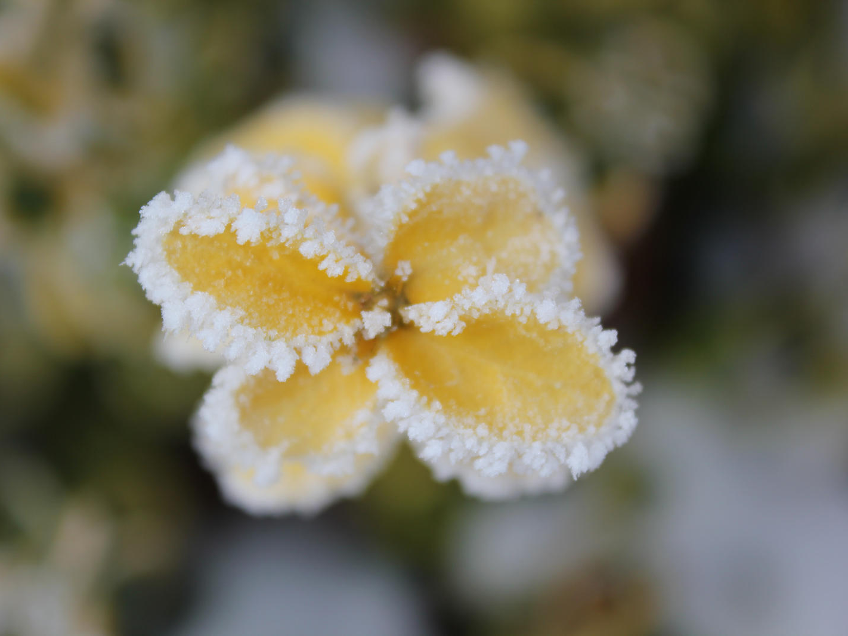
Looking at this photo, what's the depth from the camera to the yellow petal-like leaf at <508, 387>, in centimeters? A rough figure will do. 7 cm
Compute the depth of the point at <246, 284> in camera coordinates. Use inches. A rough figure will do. 3 in
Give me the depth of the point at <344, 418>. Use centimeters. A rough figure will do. 8 cm
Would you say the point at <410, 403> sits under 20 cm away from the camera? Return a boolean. true
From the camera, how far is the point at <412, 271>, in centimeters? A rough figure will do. 8 cm
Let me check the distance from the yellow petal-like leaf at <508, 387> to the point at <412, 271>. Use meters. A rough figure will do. 0.01 m
